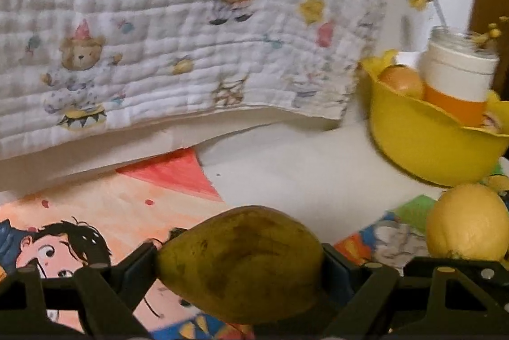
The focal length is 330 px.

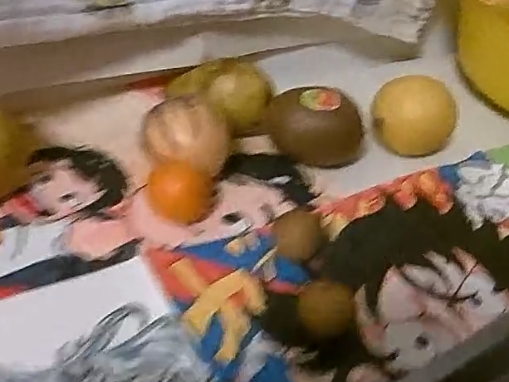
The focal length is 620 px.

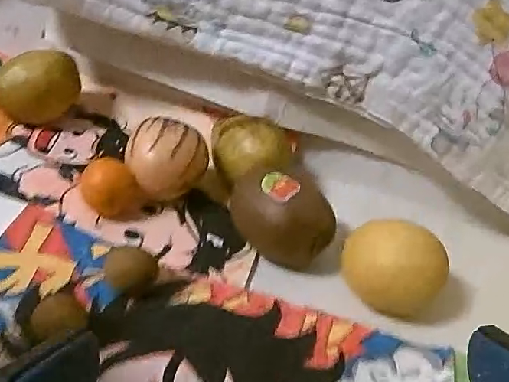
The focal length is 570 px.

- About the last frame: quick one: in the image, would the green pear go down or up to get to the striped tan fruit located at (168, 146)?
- down
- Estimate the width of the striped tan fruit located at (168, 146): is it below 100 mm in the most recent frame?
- yes
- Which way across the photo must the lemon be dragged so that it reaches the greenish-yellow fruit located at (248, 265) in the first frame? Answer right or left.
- left
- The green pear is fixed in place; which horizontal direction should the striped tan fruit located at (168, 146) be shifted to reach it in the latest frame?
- left
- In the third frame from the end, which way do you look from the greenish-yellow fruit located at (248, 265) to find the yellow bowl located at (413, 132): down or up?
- up
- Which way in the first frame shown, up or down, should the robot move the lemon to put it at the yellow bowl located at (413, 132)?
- up
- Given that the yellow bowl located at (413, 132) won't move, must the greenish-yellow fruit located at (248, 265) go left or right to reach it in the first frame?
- right
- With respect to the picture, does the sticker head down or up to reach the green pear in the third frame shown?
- up
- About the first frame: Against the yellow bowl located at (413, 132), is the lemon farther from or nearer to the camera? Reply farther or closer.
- closer
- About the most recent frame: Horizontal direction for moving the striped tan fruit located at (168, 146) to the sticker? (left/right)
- right
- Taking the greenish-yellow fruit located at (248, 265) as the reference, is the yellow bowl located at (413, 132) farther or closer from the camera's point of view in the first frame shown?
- farther
